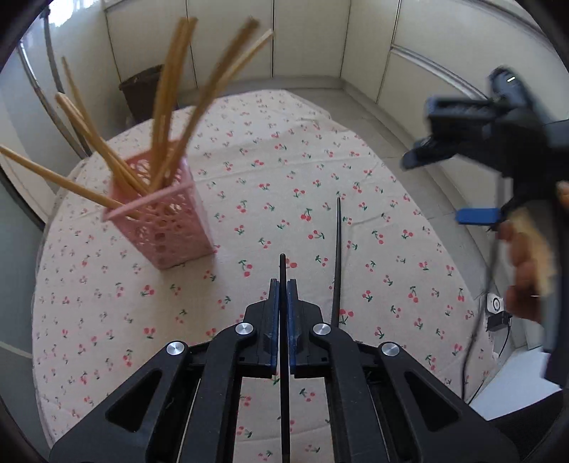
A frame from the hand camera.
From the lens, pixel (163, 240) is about 17.1 cm away.
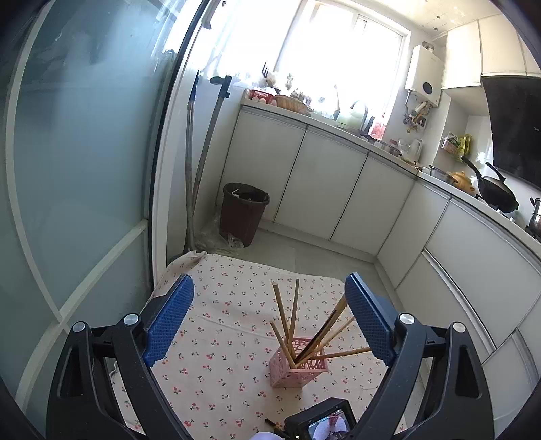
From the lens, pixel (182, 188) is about 69.5 cm away.
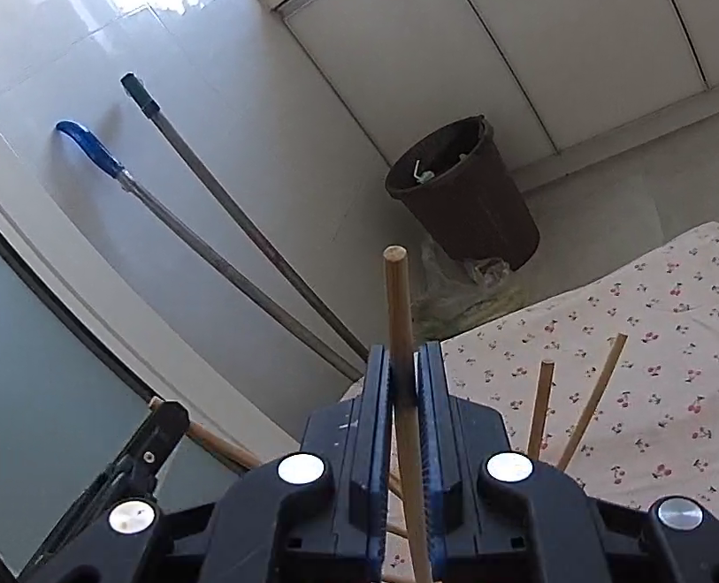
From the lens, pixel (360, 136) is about 130.7 cm away.
